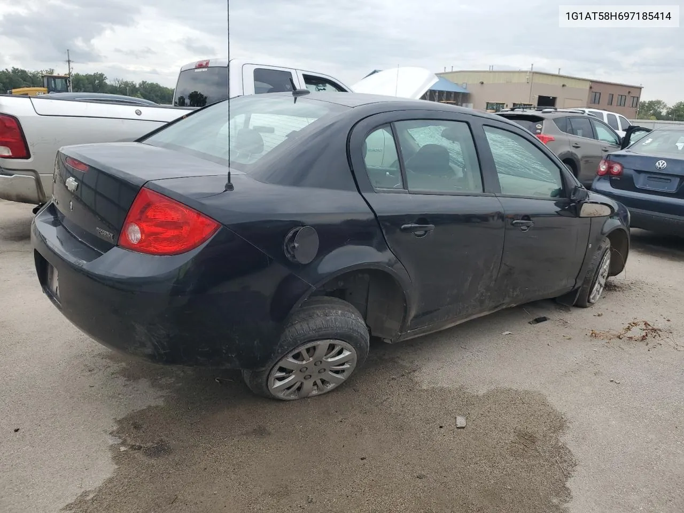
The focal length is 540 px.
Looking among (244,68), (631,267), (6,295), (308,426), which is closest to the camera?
(308,426)

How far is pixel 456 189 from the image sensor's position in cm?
313

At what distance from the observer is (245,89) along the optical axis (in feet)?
22.5

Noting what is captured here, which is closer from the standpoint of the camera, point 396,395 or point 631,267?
point 396,395

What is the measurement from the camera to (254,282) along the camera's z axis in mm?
2293

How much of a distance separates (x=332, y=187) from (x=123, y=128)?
355 cm

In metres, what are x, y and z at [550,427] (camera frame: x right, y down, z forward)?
(1.06, 0.87, 2.75)

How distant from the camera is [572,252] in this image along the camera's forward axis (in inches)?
155

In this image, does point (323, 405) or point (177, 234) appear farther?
point (323, 405)

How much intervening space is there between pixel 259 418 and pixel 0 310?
2.29 m

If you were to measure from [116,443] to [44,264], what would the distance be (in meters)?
1.03

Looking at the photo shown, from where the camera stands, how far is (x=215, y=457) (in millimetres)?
2365

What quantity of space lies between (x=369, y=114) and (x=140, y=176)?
121 cm

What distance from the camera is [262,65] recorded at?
704cm

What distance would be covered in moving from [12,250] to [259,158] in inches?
146

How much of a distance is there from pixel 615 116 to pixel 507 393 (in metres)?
16.4

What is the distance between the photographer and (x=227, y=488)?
7.18 ft

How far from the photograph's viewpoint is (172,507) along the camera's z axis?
206 centimetres

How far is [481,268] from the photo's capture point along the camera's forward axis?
3.27 m

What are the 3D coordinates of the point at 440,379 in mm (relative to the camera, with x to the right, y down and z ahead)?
(575, 722, 3174)

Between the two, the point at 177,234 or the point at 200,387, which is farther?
the point at 200,387

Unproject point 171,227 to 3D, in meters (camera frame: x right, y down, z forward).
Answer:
(-0.69, -0.12, 2.20)

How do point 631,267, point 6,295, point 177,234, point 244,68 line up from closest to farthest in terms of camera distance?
point 177,234 → point 6,295 → point 631,267 → point 244,68
